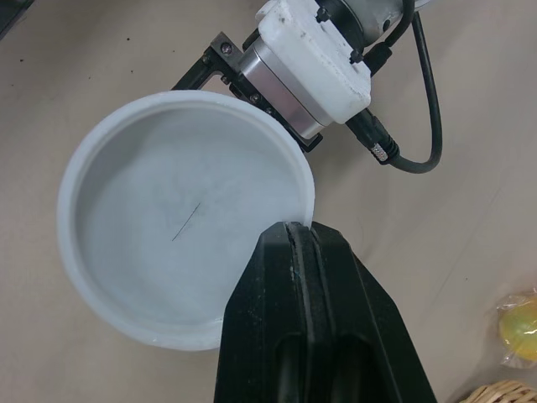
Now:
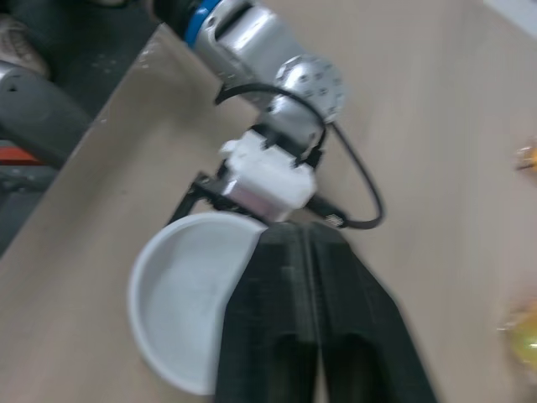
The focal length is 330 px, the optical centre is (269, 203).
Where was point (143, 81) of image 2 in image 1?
out of view
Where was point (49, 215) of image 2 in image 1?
[27, 41]
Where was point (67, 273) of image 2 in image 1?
[43, 121]
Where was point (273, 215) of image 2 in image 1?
[302, 122]
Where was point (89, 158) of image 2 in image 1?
out of view
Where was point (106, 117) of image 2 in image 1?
out of view
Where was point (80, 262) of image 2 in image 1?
[59, 112]
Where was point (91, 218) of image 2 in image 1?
[79, 61]
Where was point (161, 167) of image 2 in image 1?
[180, 17]
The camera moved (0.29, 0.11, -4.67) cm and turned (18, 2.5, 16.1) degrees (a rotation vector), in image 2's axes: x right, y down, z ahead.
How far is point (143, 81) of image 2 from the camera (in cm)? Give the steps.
Same point in image 1: out of view, so can't triangulate
Depth by eye: about 29.9 cm
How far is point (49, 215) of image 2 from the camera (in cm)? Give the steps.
Same point in image 1: (27, 41)
Lens distortion: small
Without the rotation = (27, 41) rotated by (-18, -2.5, -16.1) degrees = (1, 221)
Shift in x = 1 - 49 = -48 px
Pixels from centre = 1 - 269 = -268 px
Depth = (focal length * move right - pixels from centre * move ahead) / shift = (330 * 0.29 - (-268) * (-4.67)) / (-48) = (95.7 - 1251.56) / (-48) = -1155.86 / (-48) = 24.1 cm
